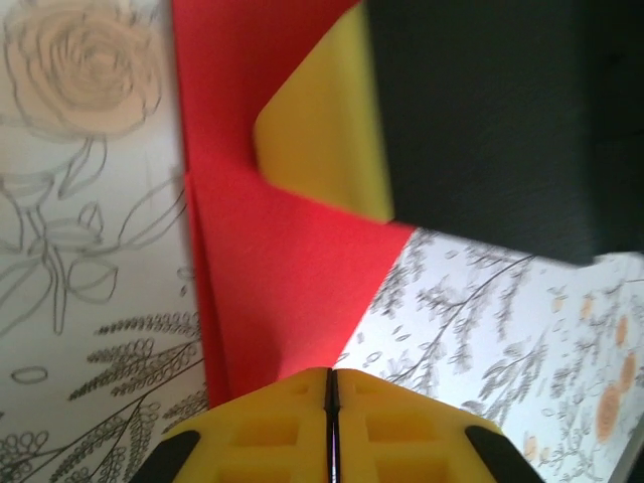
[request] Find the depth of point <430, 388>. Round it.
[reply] 15 cm
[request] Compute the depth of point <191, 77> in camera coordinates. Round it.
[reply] 9 cm
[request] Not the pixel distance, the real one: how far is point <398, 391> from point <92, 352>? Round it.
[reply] 6 cm
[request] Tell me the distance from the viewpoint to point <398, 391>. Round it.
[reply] 8 cm
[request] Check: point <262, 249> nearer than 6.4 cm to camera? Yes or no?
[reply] no
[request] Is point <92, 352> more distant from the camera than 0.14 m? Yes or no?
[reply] no
